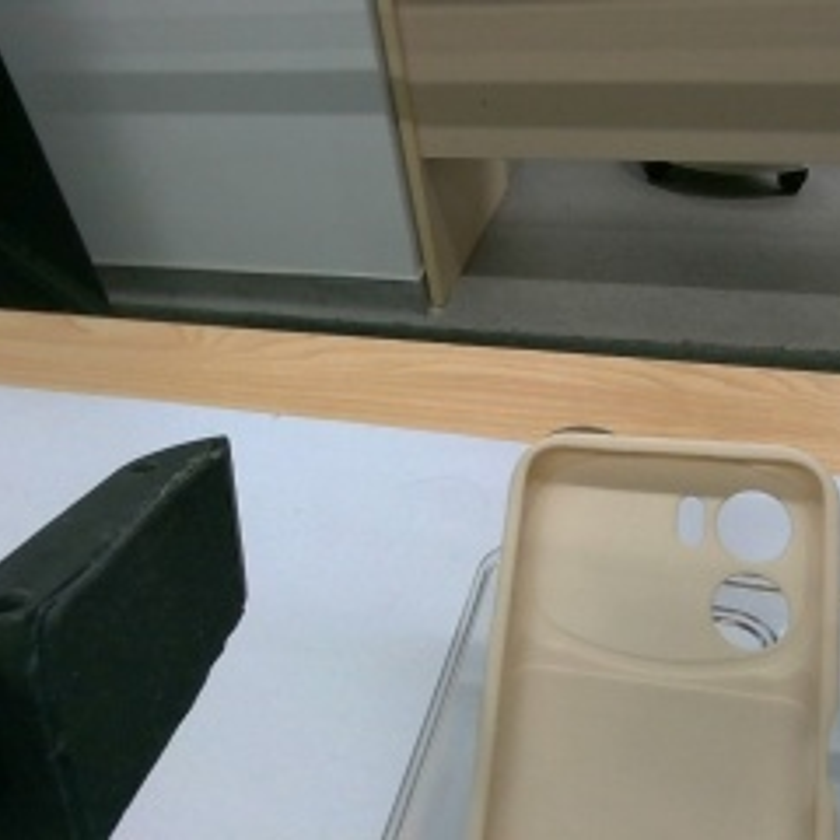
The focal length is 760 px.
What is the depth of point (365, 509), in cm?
31.9
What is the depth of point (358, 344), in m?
0.449
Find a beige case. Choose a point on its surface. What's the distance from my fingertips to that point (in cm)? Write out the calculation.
Where the fingertips would meet: at (572, 463), depth ≈ 11.2 cm
Beige case: at (656, 726), depth ≈ 17.8 cm
Forward = object depth - fingertip depth = 17.8 - 11.2 = 6.6 cm
Right of the fingertips ≈ 2.5 cm
Down from the fingertips ≈ 6.6 cm
Distance = sqrt(forward^2 + right^2 + down^2) = sqrt(6.6^2 + 2.5^2 + 6.6^2) = 9.7 cm
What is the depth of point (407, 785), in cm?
22.8
